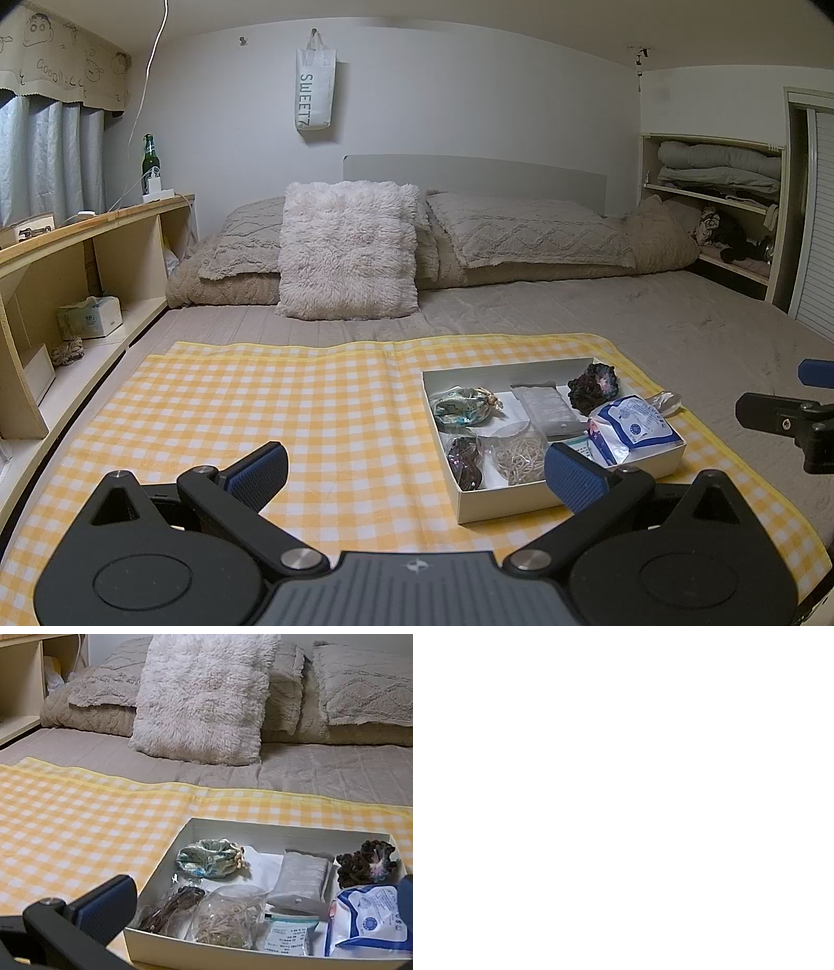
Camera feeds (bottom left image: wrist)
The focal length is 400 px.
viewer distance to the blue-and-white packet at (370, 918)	40.0 cm
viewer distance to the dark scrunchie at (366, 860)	50.7 cm
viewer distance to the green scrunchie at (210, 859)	54.4 cm
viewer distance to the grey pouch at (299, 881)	51.9 cm
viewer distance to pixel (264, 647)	97.5 cm
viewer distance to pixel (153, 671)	104.1 cm
